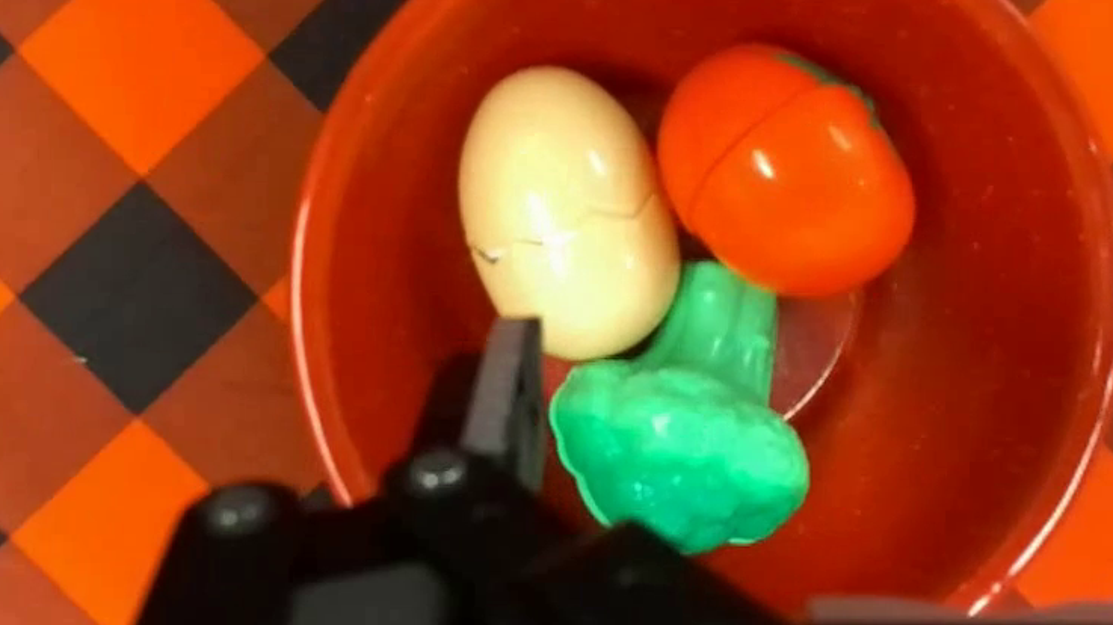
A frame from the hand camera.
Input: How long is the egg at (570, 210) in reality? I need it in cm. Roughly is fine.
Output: About 6 cm, I think.
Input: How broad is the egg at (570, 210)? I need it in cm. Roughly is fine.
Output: 4 cm wide.
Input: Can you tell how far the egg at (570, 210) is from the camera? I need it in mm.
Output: Somewhere near 227 mm.
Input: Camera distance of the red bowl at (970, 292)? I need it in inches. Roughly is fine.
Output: Depth: 10 in.
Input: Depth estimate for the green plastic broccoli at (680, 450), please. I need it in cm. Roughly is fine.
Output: The depth is 21 cm.
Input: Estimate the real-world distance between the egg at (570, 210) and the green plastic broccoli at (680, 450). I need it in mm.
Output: Roughly 53 mm.
